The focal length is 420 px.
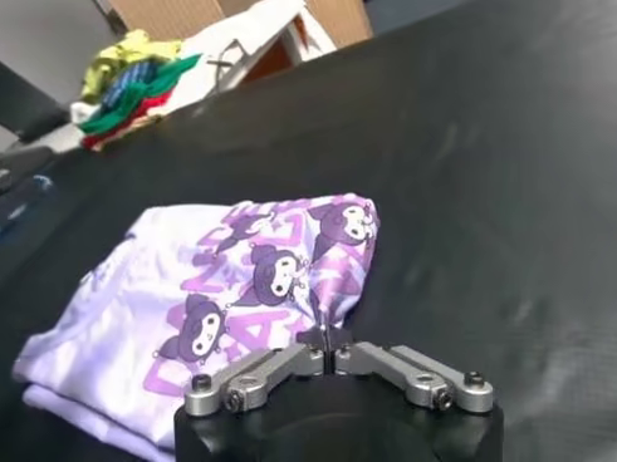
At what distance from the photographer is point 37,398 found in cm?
29.5

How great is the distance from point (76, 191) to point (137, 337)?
22.03 inches

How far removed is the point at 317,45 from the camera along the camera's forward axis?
1.205 metres

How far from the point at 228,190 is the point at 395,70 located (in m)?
0.220

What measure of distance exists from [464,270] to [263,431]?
146 mm

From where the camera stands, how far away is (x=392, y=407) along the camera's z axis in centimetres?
14.5

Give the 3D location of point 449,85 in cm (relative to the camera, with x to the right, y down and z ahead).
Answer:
(12.7, -13.1, 37.5)

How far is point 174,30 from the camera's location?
88.68 inches

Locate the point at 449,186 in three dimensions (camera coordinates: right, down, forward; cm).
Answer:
(9.6, -3.0, 28.3)

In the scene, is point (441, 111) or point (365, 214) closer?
point (365, 214)

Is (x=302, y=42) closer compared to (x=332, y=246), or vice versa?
(x=332, y=246)

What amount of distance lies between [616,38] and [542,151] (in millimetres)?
127

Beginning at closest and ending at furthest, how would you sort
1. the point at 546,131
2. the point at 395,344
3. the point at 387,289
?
the point at 395,344 < the point at 387,289 < the point at 546,131

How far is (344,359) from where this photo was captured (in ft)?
0.615

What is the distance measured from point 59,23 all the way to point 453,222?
420.1 centimetres

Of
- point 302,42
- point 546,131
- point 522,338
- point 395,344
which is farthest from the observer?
point 302,42

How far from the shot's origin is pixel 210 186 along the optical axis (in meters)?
0.469

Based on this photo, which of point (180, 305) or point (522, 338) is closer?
point (522, 338)

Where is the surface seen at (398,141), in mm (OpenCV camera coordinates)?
(76, -76, 351)

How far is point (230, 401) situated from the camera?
5.78 inches

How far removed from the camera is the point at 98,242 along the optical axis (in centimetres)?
51.1

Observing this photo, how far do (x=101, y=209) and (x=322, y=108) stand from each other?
1.179 feet

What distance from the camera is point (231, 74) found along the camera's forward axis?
91.5 cm
